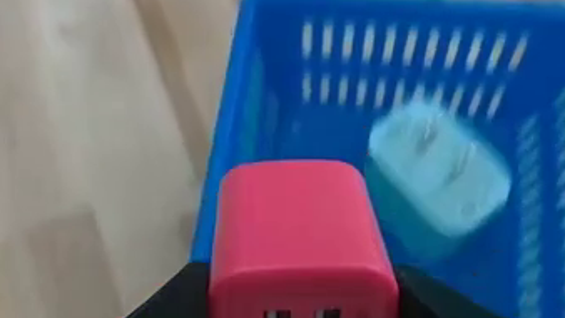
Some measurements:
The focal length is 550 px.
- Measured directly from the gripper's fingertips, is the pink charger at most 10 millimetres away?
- No.
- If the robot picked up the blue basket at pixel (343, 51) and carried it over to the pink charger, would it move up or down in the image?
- Down.
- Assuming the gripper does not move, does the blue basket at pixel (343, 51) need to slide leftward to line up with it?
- Yes.
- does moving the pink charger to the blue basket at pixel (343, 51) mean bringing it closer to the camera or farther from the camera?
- Farther.
